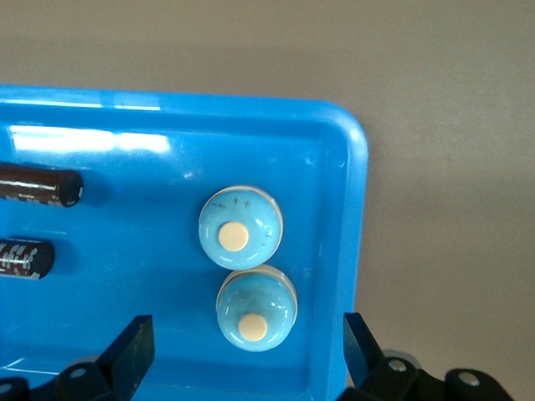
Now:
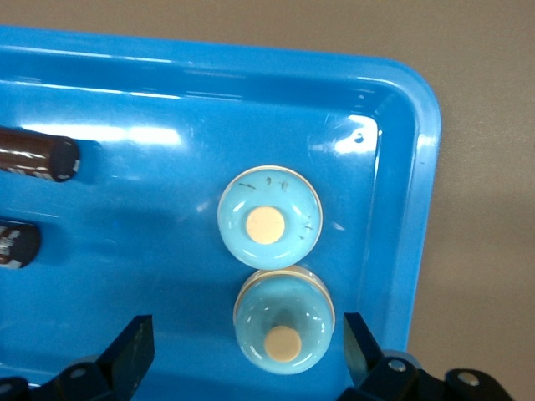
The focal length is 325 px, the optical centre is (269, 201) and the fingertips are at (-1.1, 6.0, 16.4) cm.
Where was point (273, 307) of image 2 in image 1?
[245, 299]
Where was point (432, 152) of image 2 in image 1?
[362, 169]
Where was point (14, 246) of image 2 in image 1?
[34, 261]
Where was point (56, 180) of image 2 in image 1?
[65, 206]
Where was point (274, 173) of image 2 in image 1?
[240, 194]
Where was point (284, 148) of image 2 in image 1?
[250, 169]
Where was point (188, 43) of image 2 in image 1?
[167, 94]
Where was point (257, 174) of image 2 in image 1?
[227, 195]
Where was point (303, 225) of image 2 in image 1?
[264, 235]
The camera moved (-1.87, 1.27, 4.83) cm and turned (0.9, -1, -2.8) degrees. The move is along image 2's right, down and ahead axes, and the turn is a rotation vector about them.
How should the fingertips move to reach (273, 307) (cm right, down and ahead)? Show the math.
Same point in image 1: (245, 299)
Lens distortion: small
Without the rotation = (245, 299) rotated by (-0.9, 1, 2.8) degrees = (246, 303)
Parallax in x = 246 - 273 = -27 px
Pixels from centre = 246 - 269 = -23 px
Depth = (focal length * move right - pixels from centre * move ahead) / parallax = (325 * (-1.87) - (-23) * 4.83) / (-27) = (-607.75 - (-111.09)) / (-27) = -496.66 / (-27) = 18.4 cm
Right of the camera = (x - centre x) * depth / focal length = (273 - 269) * 18.4 / 325 = 0.2 cm
Down from the camera = (y - centre y) * depth / focal length = (307 - 201) * 18.4 / 325 = 6.0 cm
Offset = (right, down, depth) - fingertips = (0.2, 6.0, 18.4) - (-1.1, 6.0, 16.4) = (1.3, 0.0, 2.0) cm
Would closing now pinch that exact spot? no
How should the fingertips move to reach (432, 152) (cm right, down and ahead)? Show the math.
Same point in image 1: (362, 169)
Lens distortion: small
Without the rotation = (362, 169) rotated by (-0.9, 1, 2.8) degrees = (369, 179)
Parallax in x = 369 - 432 = -63 px
Pixels from centre = 369 - 269 = 100 px
Depth = (focal length * move right - pixels from centre * move ahead) / parallax = (325 * (-1.87) - 100 * 4.83) / (-63) = (-607.75 - 483) / (-63) = -1090.75 / (-63) = 17.3 cm
Right of the camera ~ 8.8 cm
Down from the camera ~ -2.7 cm
Offset = (right, down, depth) - fingertips = (8.8, -2.7, 17.3) - (-1.1, 6.0, 16.4) = (9.9, -8.7, 0.9) cm
Would closing now pinch that exact spot? no
